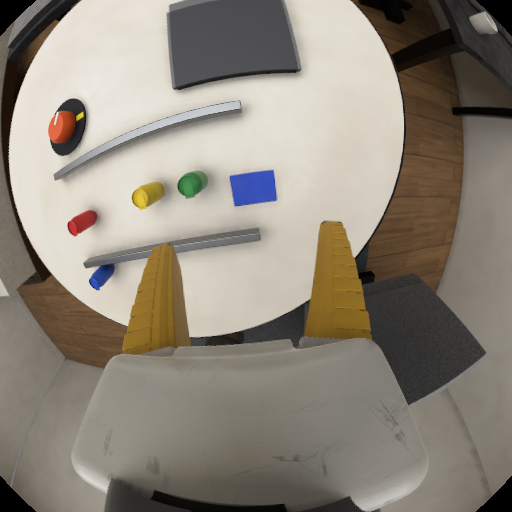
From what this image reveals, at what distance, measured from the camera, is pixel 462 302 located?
3.564 ft

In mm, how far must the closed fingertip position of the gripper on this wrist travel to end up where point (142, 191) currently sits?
205

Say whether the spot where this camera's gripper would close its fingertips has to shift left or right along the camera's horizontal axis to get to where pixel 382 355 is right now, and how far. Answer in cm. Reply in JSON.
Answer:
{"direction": "right", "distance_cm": 4.0}

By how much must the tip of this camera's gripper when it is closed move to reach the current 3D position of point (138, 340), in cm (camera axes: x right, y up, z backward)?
(-3.9, -4.2, 10.1)

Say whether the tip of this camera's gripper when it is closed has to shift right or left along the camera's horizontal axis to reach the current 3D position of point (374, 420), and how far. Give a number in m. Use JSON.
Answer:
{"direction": "right", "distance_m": 0.031}

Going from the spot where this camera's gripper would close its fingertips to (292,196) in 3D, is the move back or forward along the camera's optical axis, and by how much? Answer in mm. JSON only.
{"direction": "forward", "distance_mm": 173}

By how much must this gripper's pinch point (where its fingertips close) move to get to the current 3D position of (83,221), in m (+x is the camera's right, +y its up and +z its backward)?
(-0.326, 0.059, -0.122)

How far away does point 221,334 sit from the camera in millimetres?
497

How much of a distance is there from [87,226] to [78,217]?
29 mm

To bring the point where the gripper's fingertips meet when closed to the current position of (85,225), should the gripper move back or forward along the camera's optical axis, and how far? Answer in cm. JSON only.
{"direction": "forward", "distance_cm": 12.9}

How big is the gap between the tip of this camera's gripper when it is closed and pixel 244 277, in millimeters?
254

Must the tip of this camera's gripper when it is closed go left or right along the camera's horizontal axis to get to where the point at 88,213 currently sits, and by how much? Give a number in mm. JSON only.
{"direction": "left", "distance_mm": 332}

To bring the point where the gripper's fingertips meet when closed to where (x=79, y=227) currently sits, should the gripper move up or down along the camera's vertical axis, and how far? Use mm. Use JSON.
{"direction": "up", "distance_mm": 46}

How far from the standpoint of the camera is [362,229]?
14.68 inches

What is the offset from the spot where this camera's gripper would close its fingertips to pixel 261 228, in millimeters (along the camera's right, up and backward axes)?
(18, 42, -200)

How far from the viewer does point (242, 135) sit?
29.0cm

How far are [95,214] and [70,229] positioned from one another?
0.067 metres

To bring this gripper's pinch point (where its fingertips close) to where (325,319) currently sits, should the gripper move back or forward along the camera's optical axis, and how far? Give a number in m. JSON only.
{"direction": "back", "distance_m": 0.100}

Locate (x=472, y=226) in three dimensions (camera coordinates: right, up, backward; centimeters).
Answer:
(171.9, 23.4, -93.8)

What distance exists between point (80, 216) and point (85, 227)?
0.98 inches
